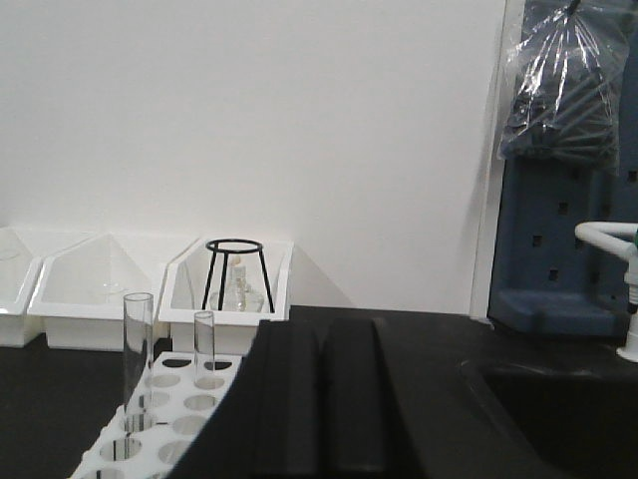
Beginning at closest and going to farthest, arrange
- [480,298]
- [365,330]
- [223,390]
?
[365,330] < [223,390] < [480,298]

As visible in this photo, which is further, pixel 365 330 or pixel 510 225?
pixel 510 225

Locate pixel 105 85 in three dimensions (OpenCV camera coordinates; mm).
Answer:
(-338, -219, 789)

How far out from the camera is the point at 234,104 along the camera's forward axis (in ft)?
2.616

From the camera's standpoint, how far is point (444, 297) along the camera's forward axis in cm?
85.9

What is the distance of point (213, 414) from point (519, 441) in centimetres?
47.4

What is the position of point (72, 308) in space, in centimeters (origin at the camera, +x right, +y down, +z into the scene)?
(-30.3, 10.5, 61.3)

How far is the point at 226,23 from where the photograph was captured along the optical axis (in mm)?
775

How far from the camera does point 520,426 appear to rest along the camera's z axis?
660mm

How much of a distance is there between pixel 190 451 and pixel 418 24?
807mm

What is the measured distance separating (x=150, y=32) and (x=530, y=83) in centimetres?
58.3

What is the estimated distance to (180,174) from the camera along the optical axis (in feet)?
2.677

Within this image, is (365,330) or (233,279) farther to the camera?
(233,279)

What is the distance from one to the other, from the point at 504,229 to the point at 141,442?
673 millimetres

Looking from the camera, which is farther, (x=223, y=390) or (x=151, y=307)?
(x=223, y=390)

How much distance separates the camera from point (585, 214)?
813 mm

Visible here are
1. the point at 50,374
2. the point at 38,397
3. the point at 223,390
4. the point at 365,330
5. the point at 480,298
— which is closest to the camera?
the point at 365,330

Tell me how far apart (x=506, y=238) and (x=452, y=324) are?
170mm

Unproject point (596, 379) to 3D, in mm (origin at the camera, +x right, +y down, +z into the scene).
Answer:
(365, 206, 655)

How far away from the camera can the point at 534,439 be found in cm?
66.1

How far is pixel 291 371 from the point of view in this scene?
0.091 m

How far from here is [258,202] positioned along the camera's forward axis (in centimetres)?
82.6

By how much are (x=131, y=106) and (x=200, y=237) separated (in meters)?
0.236
